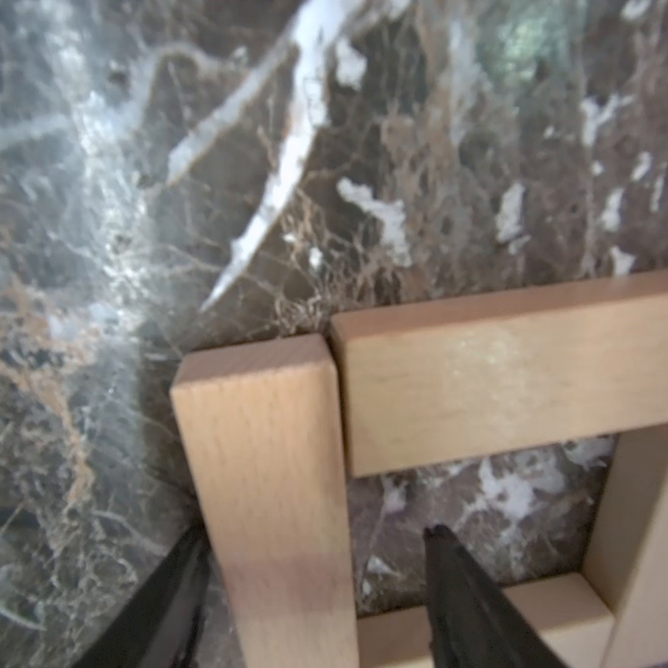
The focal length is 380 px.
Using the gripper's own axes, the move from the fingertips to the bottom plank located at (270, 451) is 0.4 in left, 1.5 in up and 0.3 in back.
